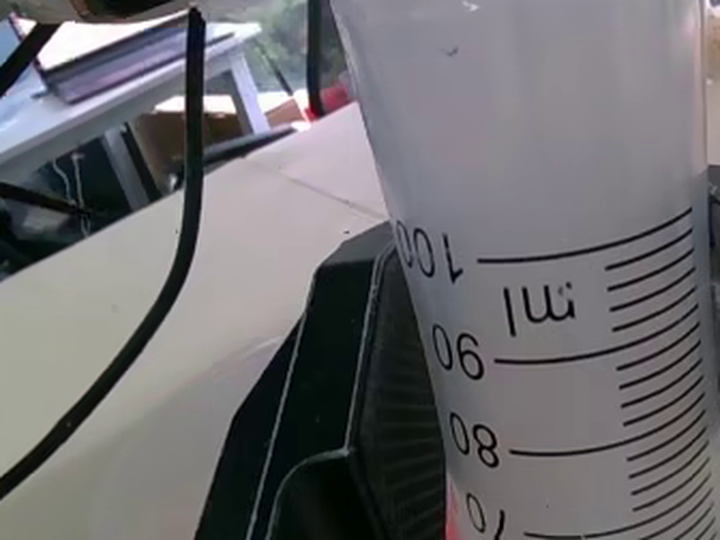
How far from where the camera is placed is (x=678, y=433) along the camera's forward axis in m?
0.082

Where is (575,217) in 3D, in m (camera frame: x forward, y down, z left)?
(0.073, -0.005, -0.019)

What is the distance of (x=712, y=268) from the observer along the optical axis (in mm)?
80

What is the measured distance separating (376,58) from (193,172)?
0.224 meters

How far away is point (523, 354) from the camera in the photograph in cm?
7.8

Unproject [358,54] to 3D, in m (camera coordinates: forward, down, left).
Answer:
(0.076, -0.019, 0.000)

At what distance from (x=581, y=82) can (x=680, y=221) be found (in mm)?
17

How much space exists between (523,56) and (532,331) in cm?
2.5

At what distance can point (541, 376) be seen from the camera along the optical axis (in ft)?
0.259

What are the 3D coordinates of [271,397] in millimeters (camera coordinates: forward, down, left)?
(71, 10, 7)

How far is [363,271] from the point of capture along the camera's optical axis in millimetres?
84

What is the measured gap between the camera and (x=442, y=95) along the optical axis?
7.2 cm

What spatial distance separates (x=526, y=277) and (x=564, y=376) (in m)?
0.011

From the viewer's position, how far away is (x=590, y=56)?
68 millimetres

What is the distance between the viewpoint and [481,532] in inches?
3.53

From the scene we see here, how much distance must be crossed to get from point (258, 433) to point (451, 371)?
22 millimetres

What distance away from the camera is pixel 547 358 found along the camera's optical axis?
0.078 metres
